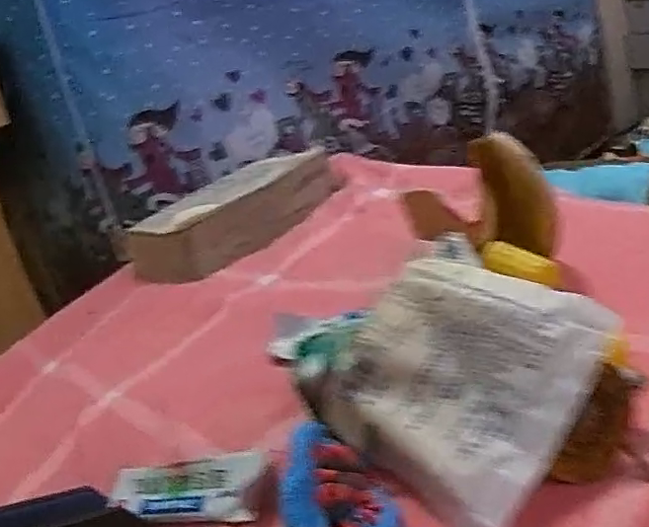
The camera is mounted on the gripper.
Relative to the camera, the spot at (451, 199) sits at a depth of 33.3 cm.
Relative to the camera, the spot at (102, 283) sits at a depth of 43.0 cm.
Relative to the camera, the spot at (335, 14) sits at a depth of 95.7 cm.
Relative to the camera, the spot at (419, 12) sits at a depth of 106.5 cm.
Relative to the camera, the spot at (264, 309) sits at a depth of 28.1 cm.
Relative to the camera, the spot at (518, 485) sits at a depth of 11.9 cm.
